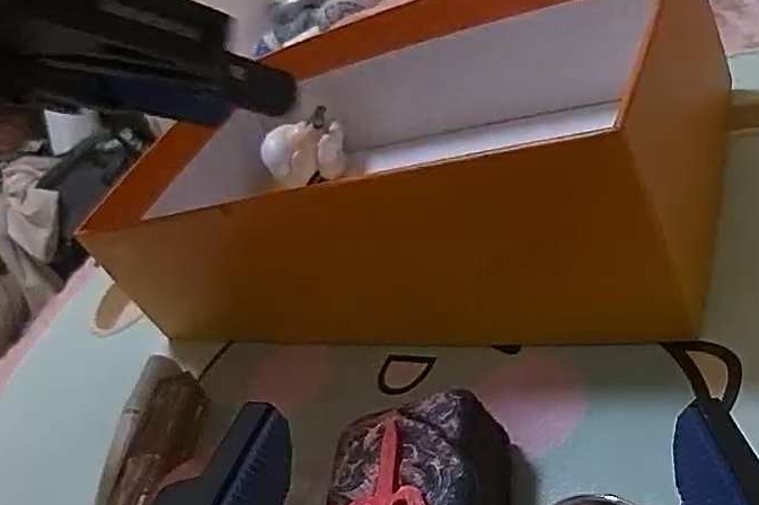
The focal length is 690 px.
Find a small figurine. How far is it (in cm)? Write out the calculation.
Pixel: (303, 153)
Endpoints: (269, 169), (343, 134)
Span in the image = √((343 - 269)² + (169 - 134)²) = 82 px
Real span ≈ 4.0 cm
Depth = focal length · real span / span in the image = 690 · 4.0 / 82 = 33.7 cm
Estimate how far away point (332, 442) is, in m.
0.201
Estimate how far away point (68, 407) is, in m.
0.298
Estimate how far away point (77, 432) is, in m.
0.276
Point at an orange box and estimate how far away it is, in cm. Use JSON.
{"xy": [536, 118], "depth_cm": 29.4}
